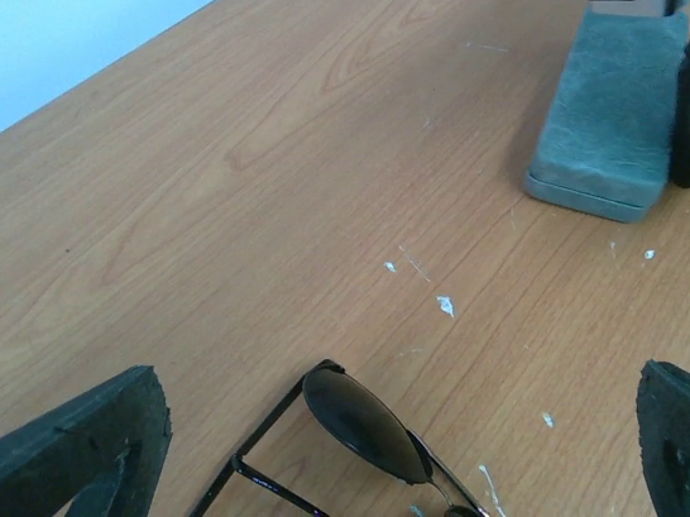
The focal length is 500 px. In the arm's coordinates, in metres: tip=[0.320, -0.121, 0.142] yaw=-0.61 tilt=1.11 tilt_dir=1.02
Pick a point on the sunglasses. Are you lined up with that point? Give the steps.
Sunglasses: pixel (363, 422)
Going straight down, the gripper lands at: (443, 505)
Error right in the image ≈ -0.027 m
Error up in the image ≈ 0.024 m
Image right, in the arm's axes = (cos(yaw), sin(yaw)) = (cos(-0.61), sin(-0.61)) = (0.820, -0.573)
Image up, in the arm's axes = (-sin(yaw), cos(yaw)) = (0.573, 0.820)
Move = error right × image right + error up × image up = -0.027 × (0.820, -0.573) + 0.024 × (0.573, 0.820) = (-0.008, 0.035) m
Target = tip + move = (0.320, -0.121) + (-0.008, 0.035) = (0.312, -0.086) m
Length of the move = √((-0.008)² + 0.035²) = 0.036 m
Lined up (within 0.02 m)? 0.036 ≥ 0.02, so no
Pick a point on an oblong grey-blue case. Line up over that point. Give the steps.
Oblong grey-blue case: pixel (612, 113)
Going straight down, the gripper lands at: (443, 505)
Error right in the image ≈ 0.108 m
Error up in the image ≈ 0.183 m
Image right, in the arm's axes = (cos(yaw), sin(yaw)) = (cos(-0.61), sin(-0.61)) = (0.820, -0.573)
Image up, in the arm's axes = (-sin(yaw), cos(yaw)) = (0.573, 0.820)
Move = error right × image right + error up × image up = 0.108 × (0.820, -0.573) + 0.183 × (0.573, 0.820) = (0.193, 0.088) m
Target = tip + move = (0.320, -0.121) + (0.193, 0.088) = (0.513, -0.033) m
Length of the move = √(0.193² + 0.088²) = 0.212 m
Lined up to begin with (within 0.02 m)? 0.212 ≥ 0.02, so no
